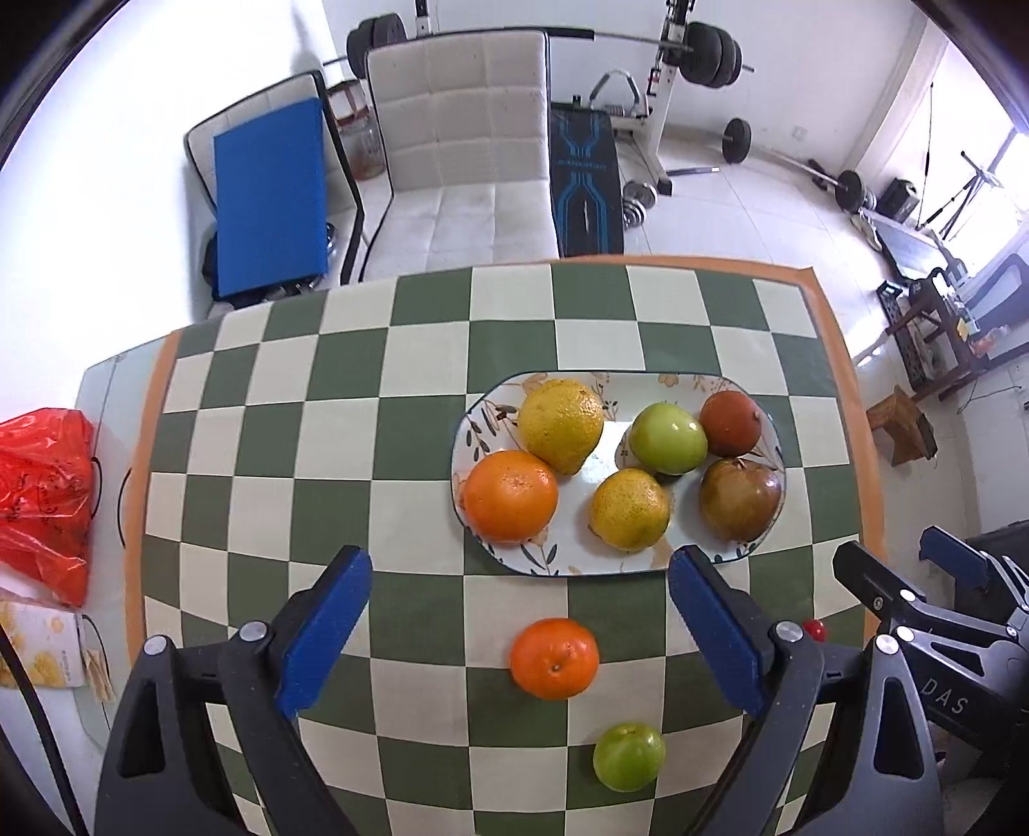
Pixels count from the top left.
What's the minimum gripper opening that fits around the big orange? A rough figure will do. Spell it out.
Sixty-five millimetres.

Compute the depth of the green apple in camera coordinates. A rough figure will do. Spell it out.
Two hundred two millimetres.

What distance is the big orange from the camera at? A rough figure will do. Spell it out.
Two hundred forty-nine millimetres.

